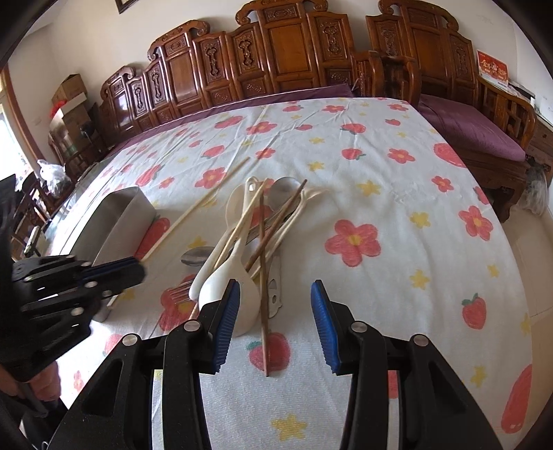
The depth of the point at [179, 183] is 34.6 cm.
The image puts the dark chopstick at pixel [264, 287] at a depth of 18.8 cm.
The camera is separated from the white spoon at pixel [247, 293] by 17.1 cm.
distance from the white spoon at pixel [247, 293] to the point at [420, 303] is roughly 14.9 cm
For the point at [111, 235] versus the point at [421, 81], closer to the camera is the point at [111, 235].
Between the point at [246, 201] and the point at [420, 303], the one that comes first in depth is the point at [420, 303].
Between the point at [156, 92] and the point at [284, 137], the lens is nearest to the point at [284, 137].
